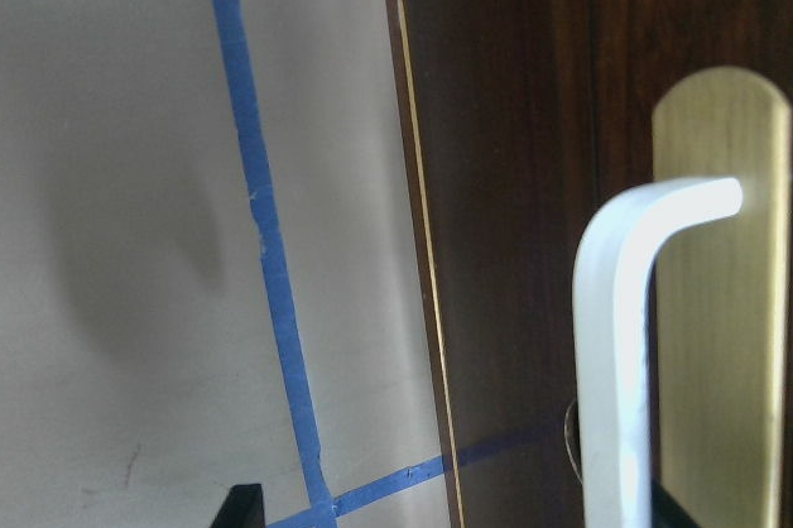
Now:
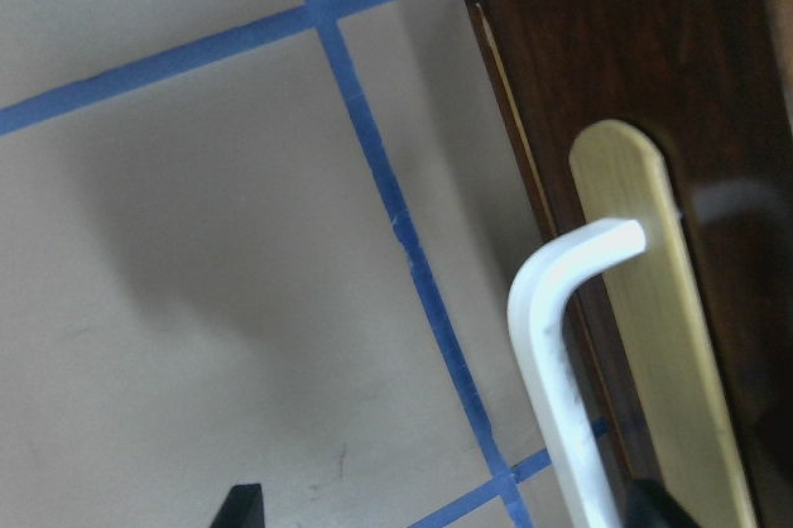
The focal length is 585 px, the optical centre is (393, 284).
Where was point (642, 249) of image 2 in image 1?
moved
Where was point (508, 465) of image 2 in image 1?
[330, 495]
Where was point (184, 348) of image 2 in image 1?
out of view
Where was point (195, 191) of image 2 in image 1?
[1, 97]
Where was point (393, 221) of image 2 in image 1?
[251, 195]
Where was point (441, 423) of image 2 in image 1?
[263, 437]
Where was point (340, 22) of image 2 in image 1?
out of view
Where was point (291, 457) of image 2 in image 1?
[65, 451]
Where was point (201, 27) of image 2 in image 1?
out of view
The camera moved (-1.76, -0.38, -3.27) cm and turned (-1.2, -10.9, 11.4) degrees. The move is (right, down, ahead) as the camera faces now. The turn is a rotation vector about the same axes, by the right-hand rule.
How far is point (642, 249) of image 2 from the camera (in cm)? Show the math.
Match in image 1: it moved, so can't triangulate
Depth by eye ≈ 16.1 cm
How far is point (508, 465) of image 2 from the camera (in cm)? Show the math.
Match in image 1: (330, 495)
Lens distortion: small
Corrected for the turn = (330, 495) rotated by (1.2, 10.9, -11.4) degrees = (483, 479)
Shift in x = 483 − 508 = -25 px
Pixels from centre = 483 − 393 = 90 px
Depth = (focal length × move right − pixels from centre × move ahead) ÷ shift = (585 × (-1.76) − 90 × (-3.27)) ÷ (-25) = (-1029.6 − (-294.3)) ÷ (-25) = -735.3 ÷ (-25) = 29.4 cm
